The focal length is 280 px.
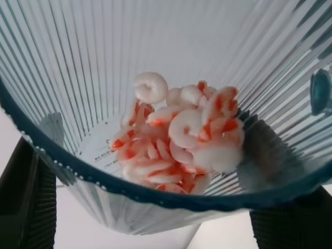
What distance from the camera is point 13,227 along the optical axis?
65 millimetres

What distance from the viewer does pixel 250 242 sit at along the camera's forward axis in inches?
17.52

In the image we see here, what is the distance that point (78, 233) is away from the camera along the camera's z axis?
498 millimetres

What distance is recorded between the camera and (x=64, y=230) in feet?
1.557

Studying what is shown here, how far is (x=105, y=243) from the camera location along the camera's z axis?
561 mm

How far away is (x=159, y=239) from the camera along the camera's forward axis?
624mm

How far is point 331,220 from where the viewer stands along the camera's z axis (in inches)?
3.11

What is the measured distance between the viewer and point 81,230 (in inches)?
19.42

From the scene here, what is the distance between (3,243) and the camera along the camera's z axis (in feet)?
0.203
